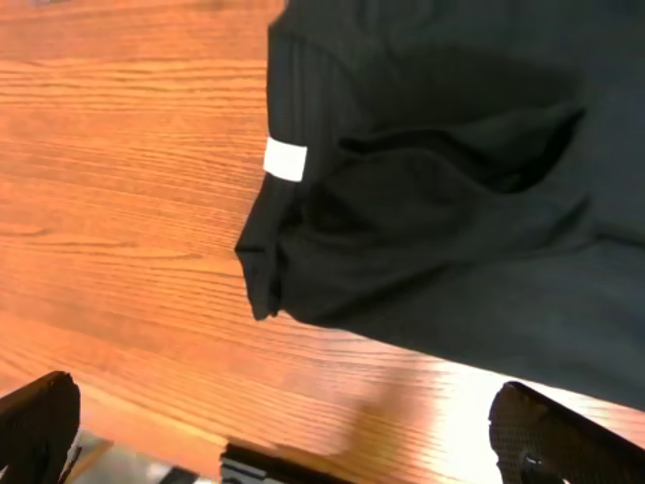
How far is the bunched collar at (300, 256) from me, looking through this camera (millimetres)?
332 millimetres

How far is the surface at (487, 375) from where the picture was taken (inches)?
13 inches

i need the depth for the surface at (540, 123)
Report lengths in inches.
11 inches

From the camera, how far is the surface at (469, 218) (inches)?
12 inches

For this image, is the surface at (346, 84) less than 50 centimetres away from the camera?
Yes

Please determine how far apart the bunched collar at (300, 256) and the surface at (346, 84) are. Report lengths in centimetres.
13 centimetres

